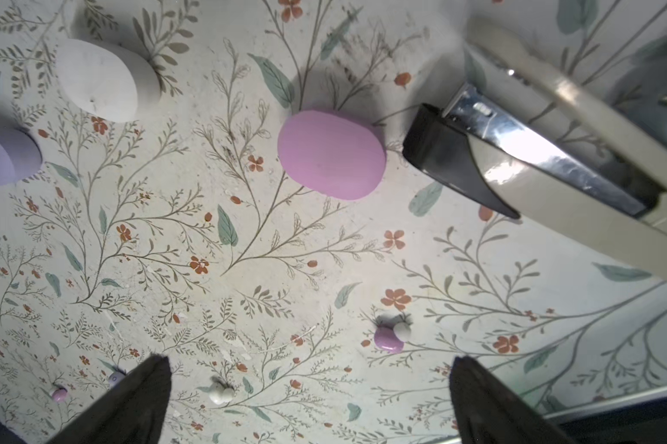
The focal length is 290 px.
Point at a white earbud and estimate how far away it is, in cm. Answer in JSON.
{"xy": [220, 394], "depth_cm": 30.6}
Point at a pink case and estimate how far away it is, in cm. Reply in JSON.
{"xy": [330, 155], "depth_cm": 15.2}
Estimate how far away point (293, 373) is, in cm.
27.4
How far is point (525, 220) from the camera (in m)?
0.162
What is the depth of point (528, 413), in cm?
6.8
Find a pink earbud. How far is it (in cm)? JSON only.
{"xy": [387, 340], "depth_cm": 20.9}
